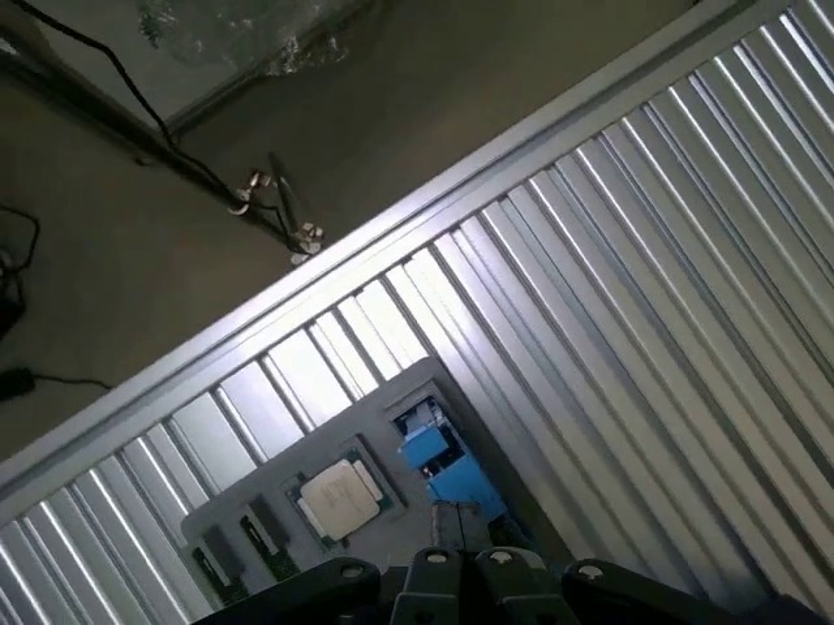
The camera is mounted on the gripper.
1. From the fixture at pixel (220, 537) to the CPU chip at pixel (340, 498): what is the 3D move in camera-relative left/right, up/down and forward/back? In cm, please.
7.9 to the right, 2.9 up and 0.8 back
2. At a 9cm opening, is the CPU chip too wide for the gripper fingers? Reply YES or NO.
NO.
